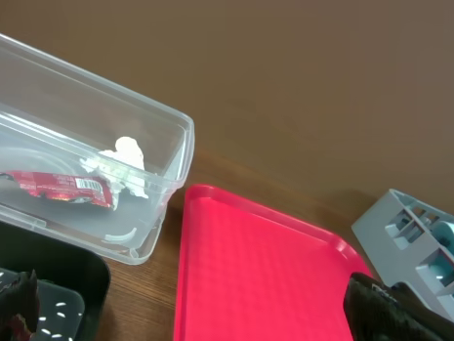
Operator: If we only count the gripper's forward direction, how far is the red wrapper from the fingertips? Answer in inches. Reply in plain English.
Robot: Around 8.1 in forward.
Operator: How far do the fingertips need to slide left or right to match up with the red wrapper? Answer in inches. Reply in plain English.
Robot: Roughly 5.5 in left for the red wrapper.
